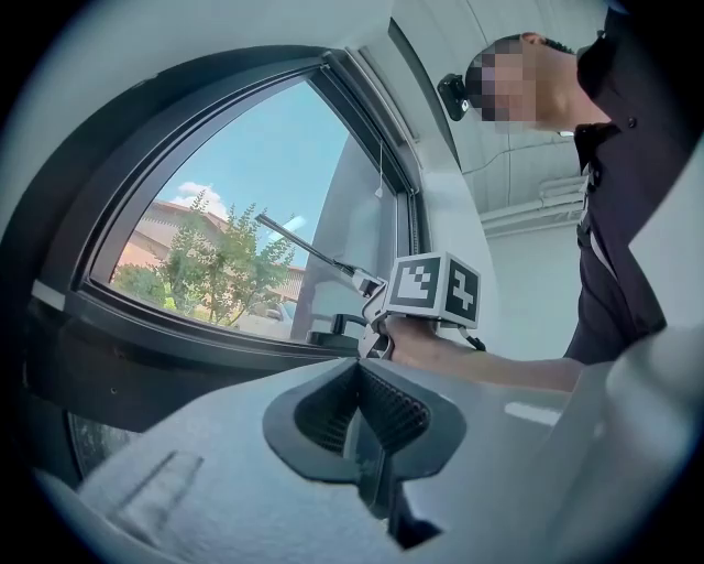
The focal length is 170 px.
Between the spot at column 460, row 353 and the spot at column 424, row 219, the one closer to the camera is the spot at column 460, row 353.
Relative to the spot at column 441, row 289, the spot at column 452, row 241 is further back by 48 centimetres.
Measured from the camera, the spot at column 419, row 166 is 84 centimetres away.
Relative to the camera, the spot at column 470, row 207 sits at a depth of 61 centimetres.
The vector from the spot at column 441, row 289 to the spot at column 419, row 166 has a length of 102 centimetres.
Along the camera's viewing axis, the spot at column 492, row 324 is 43 centimetres out.
The distance of the spot at column 424, row 219 from the spot at column 492, row 324 is about 51 centimetres.
As the crow flies, the spot at column 460, row 353 to the spot at column 452, row 241 is 60 centimetres.
